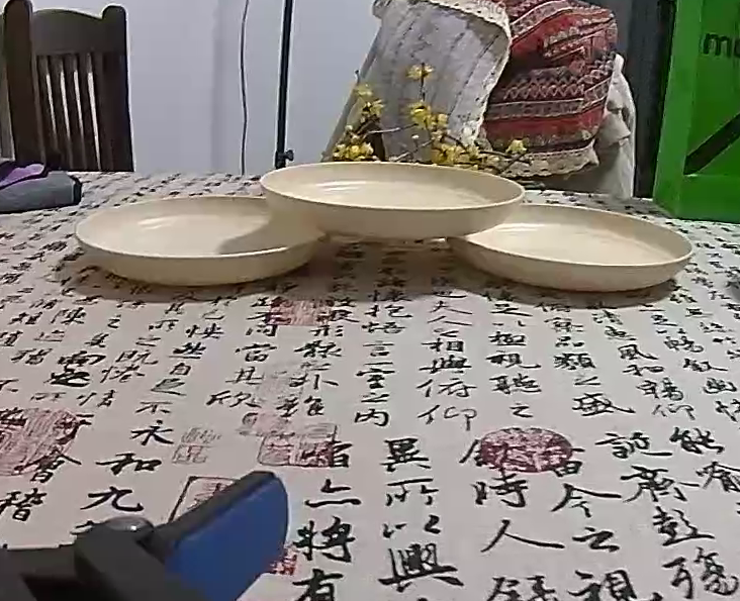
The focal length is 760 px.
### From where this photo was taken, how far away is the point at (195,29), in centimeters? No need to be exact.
194 centimeters.

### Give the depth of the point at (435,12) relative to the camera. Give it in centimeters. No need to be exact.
It's about 135 centimeters away.

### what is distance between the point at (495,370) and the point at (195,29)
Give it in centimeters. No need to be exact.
Somewhere around 181 centimeters.

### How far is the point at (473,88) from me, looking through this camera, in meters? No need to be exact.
Approximately 1.24 meters.

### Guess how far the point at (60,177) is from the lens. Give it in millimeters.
That's 842 millimeters.

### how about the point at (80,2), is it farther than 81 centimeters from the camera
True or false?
True.

